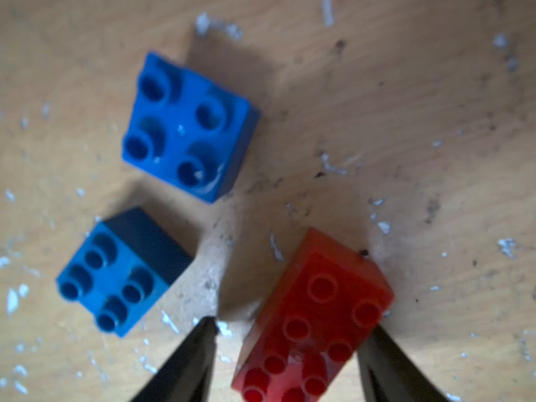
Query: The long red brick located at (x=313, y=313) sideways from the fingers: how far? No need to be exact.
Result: 11 mm right
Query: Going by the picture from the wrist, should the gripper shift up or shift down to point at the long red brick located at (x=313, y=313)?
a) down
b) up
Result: b
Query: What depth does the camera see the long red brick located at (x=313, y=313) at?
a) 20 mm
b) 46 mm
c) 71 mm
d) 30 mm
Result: c
